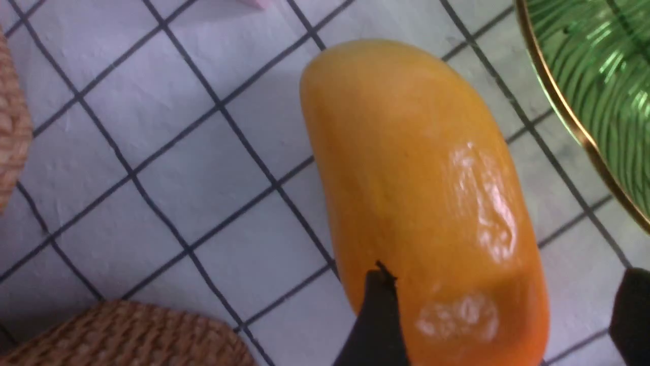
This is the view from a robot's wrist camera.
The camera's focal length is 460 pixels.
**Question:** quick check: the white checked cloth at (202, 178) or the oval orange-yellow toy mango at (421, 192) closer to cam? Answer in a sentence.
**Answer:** Comparing how far the white checked cloth at (202, 178) and the oval orange-yellow toy mango at (421, 192) are from the camera, the nearer is the oval orange-yellow toy mango.

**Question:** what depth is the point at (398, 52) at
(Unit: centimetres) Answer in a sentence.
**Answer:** The camera sees the point at (398, 52) at a depth of 14.0 cm.

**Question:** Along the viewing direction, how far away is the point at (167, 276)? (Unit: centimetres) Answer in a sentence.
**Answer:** The point at (167, 276) sits 20.5 cm from the camera.

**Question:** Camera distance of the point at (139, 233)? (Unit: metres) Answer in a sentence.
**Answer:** The z-distance from the camera to the point at (139, 233) is 0.206 m.

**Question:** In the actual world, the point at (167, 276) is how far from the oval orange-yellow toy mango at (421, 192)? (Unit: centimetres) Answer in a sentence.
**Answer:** The distance from the point at (167, 276) to the oval orange-yellow toy mango at (421, 192) is 13.1 cm.

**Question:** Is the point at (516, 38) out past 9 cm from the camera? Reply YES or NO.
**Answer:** YES

